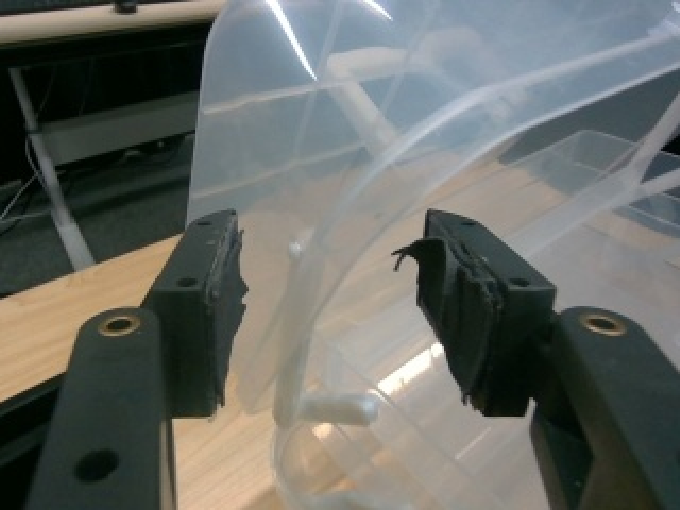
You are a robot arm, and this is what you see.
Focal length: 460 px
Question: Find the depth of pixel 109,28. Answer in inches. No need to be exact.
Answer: 40 inches

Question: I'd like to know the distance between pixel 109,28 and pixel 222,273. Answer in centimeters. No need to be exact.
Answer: 118 centimeters

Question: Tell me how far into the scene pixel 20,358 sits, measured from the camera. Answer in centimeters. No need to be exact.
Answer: 37 centimeters

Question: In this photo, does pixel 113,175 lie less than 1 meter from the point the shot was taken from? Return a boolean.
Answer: false

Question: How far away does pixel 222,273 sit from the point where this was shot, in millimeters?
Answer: 84 millimeters

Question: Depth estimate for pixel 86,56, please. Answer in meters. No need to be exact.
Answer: 0.96 meters

